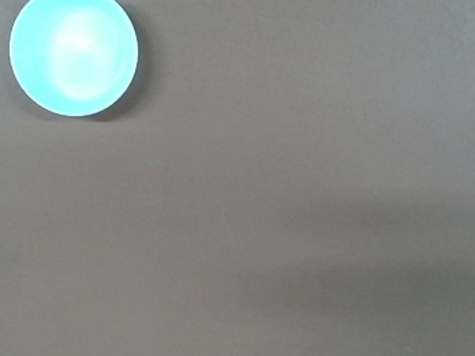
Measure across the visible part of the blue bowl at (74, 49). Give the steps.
Physical size: about 12.3 cm
Edges: (10, 50), (138, 50)
Apparent size = 138 - 10 = 128 px
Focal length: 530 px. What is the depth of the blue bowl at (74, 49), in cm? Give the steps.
Distance = focal length * physical size / apparent size = 530 * 12.3 / 128 = 50.9 cm
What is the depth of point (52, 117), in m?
0.54
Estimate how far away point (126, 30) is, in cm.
50.7
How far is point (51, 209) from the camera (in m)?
0.56
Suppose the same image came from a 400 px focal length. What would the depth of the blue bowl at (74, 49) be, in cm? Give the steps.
Distance = focal length * physical size / apparent size = 400 * 12.3 / 128 = 38.4 cm
